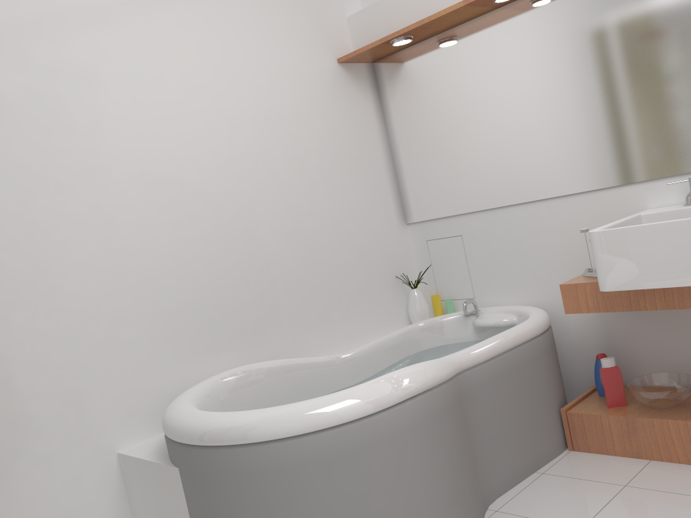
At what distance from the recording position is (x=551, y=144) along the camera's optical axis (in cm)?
303

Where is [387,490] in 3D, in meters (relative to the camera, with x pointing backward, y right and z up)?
(-2.01, 0.12, -0.68)

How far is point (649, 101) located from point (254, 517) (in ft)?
7.00

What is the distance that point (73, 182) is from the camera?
2494 millimetres

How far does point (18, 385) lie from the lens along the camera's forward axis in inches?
90.5

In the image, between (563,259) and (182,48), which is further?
(563,259)

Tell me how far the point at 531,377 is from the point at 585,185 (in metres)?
0.86

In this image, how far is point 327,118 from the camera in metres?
3.40

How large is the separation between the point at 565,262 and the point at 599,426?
75cm

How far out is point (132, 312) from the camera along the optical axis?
8.54 ft

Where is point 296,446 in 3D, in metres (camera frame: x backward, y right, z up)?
(-1.95, -0.14, -0.53)

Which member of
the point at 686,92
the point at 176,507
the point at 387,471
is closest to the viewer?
the point at 387,471

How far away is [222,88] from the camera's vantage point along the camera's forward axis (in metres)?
2.98

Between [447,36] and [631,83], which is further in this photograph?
[447,36]

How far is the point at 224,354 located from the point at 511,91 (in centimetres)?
174

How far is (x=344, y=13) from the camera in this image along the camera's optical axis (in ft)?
11.7

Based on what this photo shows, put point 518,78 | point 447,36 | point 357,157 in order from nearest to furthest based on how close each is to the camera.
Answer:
point 518,78, point 447,36, point 357,157

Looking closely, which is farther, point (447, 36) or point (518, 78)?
point (447, 36)

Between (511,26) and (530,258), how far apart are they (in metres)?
1.06

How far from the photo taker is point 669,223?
2.22 metres

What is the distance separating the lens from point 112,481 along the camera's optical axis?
2.49 meters

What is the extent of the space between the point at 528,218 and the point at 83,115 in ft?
6.50

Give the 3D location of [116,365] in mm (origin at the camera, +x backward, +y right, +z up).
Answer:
(-2539, -853, -396)
